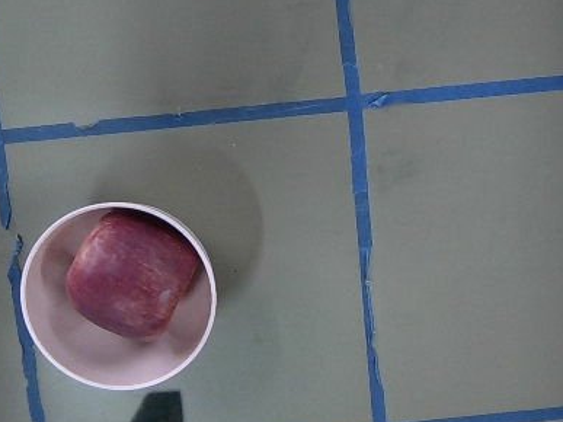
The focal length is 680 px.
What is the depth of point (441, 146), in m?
0.47
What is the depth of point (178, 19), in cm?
45.2
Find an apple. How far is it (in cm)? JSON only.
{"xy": [133, 268], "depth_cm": 42.1}
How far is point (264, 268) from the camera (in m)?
0.48
